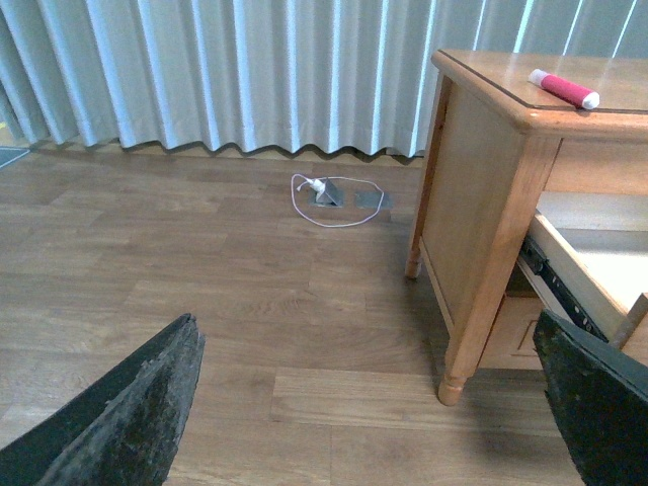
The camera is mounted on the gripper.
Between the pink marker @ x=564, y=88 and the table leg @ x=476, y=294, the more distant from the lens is the table leg.
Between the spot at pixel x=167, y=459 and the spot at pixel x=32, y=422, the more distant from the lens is the spot at pixel x=32, y=422.
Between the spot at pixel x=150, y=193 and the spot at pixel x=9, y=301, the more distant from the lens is the spot at pixel x=150, y=193.
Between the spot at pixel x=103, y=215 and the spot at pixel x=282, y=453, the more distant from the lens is the spot at pixel x=103, y=215.
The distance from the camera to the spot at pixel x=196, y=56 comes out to 44 in.
